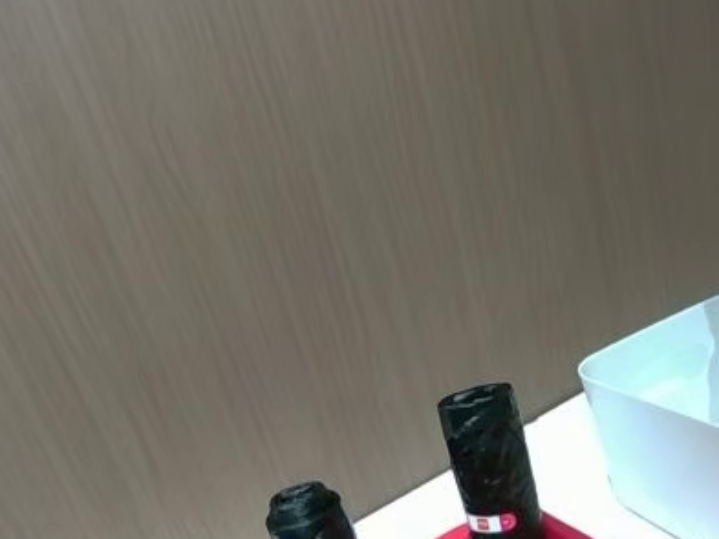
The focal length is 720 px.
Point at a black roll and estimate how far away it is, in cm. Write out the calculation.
Pixel: (478, 417)
Endpoints: (467, 523), (538, 505)
Apparent size = √((538 - 467)² + (523 - 505)²) = 73 px
Real size ≈ 4.3 cm
Depth = focal length · real size / apparent size = 720 · 4.3 / 73 = 42.4 cm
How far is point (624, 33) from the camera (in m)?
0.677
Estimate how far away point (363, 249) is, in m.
0.597
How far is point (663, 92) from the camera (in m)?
0.712
